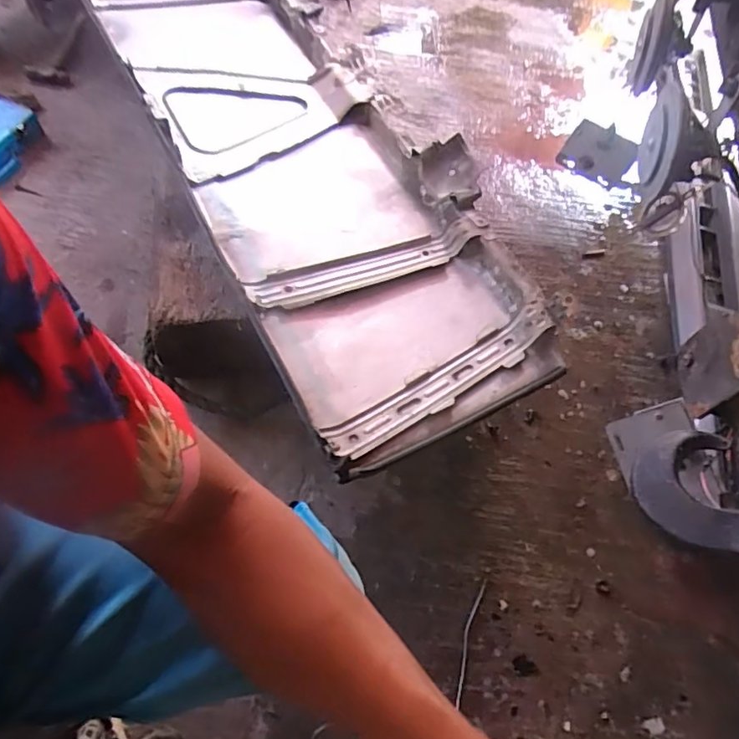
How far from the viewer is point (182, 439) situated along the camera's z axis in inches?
12.72

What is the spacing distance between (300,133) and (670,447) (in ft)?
2.949

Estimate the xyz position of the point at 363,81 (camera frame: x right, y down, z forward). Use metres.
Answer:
(-0.011, -0.554, 1.021)

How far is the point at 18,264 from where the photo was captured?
22.5cm

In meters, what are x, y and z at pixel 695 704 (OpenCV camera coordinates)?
(0.423, 0.433, 0.701)

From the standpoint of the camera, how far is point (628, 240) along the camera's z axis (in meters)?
1.118

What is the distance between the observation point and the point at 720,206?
115.4 cm

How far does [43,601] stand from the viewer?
0.403 m

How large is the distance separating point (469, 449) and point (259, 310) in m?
0.391

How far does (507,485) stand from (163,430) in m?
0.626

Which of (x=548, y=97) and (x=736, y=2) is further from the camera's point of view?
(x=548, y=97)

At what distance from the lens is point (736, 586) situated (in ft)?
2.511

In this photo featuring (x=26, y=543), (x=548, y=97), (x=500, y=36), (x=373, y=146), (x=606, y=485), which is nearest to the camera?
(x=26, y=543)

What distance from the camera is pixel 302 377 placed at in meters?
0.675

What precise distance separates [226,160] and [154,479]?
904 mm

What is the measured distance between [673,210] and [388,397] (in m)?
0.457

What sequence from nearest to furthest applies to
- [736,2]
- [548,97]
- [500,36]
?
[736,2] < [548,97] < [500,36]

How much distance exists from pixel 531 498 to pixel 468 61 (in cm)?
122.3

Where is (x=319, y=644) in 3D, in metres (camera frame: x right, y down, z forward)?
(-0.030, 0.165, 0.329)

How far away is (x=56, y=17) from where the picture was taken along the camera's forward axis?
4.188ft

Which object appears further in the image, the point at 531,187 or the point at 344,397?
the point at 531,187

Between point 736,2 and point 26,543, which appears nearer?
point 26,543

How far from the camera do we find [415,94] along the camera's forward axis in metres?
1.329
